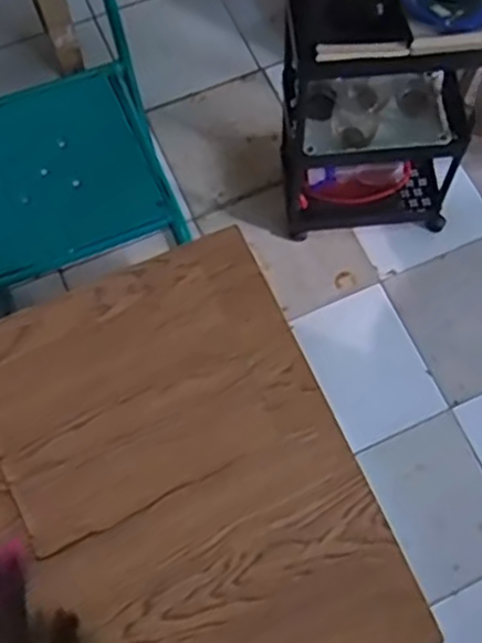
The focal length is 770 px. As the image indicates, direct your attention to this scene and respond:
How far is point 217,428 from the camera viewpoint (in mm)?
793

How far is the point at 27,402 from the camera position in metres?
0.802

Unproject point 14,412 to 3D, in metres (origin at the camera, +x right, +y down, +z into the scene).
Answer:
(-0.227, 0.091, 0.799)

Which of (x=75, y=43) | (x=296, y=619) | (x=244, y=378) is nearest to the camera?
(x=296, y=619)

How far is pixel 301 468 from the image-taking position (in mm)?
773

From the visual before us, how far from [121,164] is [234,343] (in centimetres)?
48.4

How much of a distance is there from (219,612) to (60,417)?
248mm

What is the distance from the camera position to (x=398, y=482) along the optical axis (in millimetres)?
1439

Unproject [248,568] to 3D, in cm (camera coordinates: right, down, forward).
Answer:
(0.8, 23.5, 74.6)

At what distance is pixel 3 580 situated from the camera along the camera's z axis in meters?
0.728

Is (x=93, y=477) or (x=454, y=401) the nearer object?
(x=93, y=477)

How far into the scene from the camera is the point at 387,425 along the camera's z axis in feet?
4.785

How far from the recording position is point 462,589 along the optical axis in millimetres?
1381

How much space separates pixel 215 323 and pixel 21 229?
1.535 feet

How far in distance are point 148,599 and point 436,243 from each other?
1.071 metres

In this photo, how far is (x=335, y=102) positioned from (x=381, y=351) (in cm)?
49.8

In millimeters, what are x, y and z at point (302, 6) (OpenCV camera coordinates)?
(88, -456, 1090)

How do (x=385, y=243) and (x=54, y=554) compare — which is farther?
(x=385, y=243)

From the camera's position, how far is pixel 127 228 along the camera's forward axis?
117.0cm

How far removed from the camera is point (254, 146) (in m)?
1.713

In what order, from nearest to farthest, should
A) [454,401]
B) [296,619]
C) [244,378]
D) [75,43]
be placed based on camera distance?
[296,619]
[244,378]
[454,401]
[75,43]

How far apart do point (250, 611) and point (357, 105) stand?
36.46 inches

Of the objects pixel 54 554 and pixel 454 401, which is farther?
pixel 454 401
